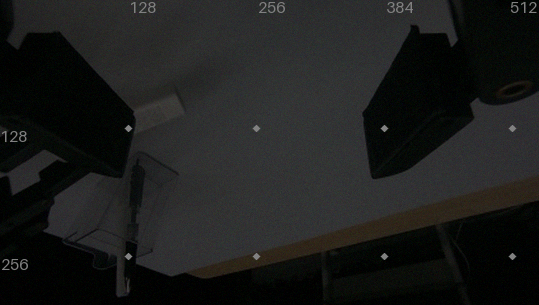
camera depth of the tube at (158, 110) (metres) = 0.198
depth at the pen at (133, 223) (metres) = 0.285
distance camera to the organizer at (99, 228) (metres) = 0.263
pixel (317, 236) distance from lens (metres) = 0.503
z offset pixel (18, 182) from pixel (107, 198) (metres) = 0.102
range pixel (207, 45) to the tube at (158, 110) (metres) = 0.070
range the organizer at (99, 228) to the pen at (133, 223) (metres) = 0.032
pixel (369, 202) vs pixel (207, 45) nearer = pixel (207, 45)
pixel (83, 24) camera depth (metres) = 0.218
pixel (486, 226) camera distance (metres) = 1.584
